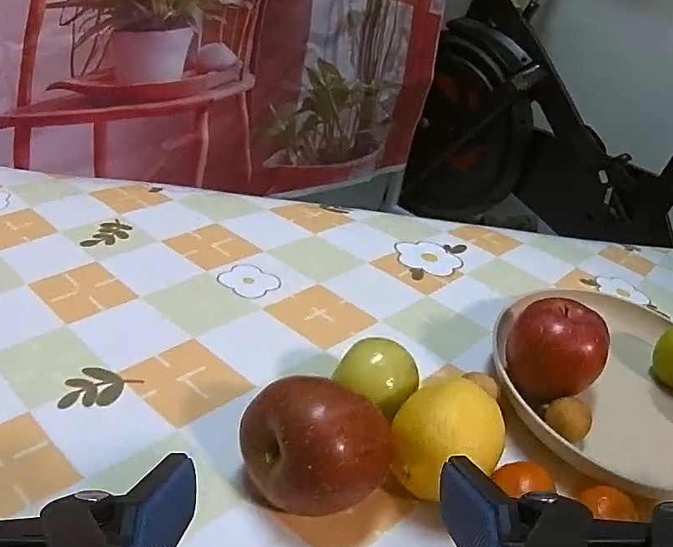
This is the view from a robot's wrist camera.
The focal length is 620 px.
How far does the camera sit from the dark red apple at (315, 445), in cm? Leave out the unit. 24.3
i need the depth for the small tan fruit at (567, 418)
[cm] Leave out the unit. 32.0
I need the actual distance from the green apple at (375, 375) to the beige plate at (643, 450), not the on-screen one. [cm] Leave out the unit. 18.1
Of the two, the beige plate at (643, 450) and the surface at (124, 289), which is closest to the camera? beige plate at (643, 450)
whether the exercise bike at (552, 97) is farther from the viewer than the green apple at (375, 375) Yep
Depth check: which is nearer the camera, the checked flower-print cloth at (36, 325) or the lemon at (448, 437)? lemon
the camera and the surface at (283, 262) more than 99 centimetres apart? Nope
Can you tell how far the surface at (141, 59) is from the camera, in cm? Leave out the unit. 85.8
